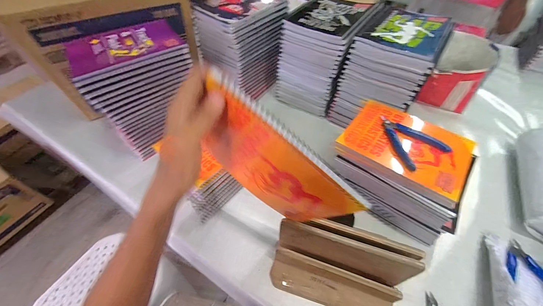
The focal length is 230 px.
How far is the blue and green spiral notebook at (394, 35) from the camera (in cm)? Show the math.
Opposite edges: (361, 29), (444, 46)
Actual size: about 18.2 cm
Size in pixels = sqrt((444 - 361)^2 + (46 - 29)^2) = 85 px
Depth = focal length * actual size / size in pixels = 230 * 18.2 / 85 = 49.2 cm
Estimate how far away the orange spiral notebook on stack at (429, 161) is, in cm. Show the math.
Opposite edges: (349, 124), (467, 179)
Actual size: about 24.4 cm
Size in pixels = sqrt((467 - 349)^2 + (179 - 124)^2) = 130 px
Depth = focal length * actual size / size in pixels = 230 * 24.4 / 130 = 43.2 cm
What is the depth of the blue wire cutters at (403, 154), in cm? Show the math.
Opposite edges: (380, 118), (451, 151)
Actual size: about 14.3 cm
Size in pixels = sqrt((451 - 380)^2 + (151 - 118)^2) = 78 px
Depth = focal length * actual size / size in pixels = 230 * 14.3 / 78 = 42.2 cm
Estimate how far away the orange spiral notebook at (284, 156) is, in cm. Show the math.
Opposite edges: (207, 70), (367, 209)
Actual size: about 25.3 cm
Size in pixels = sqrt((367 - 207)^2 + (209 - 70)^2) = 212 px
Depth = focal length * actual size / size in pixels = 230 * 25.3 / 212 = 27.4 cm
